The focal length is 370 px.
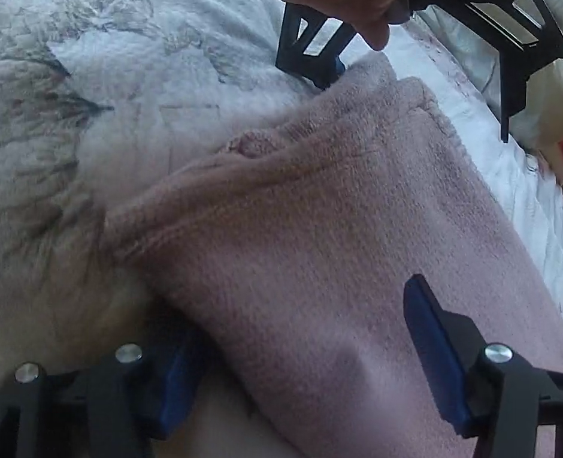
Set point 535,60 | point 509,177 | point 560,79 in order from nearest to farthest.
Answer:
point 535,60
point 509,177
point 560,79

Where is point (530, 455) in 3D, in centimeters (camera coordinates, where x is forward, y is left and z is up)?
(4.3, -4.0, -4.0)

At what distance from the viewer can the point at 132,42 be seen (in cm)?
13.8

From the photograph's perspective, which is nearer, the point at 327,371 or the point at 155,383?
the point at 155,383

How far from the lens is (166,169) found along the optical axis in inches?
4.82

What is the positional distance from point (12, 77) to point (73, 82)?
0.03 meters

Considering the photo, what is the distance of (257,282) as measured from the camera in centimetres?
10.6

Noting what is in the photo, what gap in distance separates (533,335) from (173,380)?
0.748ft

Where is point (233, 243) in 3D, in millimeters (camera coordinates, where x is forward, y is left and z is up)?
(107, 14, -4)

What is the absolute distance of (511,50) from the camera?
16.1cm

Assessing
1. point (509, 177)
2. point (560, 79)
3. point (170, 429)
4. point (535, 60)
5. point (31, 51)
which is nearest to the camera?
point (170, 429)

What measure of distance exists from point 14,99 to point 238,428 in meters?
0.12

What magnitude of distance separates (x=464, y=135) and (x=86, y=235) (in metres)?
0.41

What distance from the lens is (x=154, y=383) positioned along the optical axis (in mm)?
73

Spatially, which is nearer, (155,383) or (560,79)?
(155,383)

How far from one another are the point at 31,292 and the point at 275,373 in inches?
2.73

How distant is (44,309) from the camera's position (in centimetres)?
7.5

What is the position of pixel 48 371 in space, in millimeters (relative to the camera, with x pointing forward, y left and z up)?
(70, 56, -35)

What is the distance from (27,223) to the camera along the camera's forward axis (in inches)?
3.21

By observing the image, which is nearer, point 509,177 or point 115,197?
point 115,197

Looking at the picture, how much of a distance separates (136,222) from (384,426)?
0.327ft

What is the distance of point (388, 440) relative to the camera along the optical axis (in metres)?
0.10

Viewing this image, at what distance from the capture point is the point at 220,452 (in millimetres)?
89
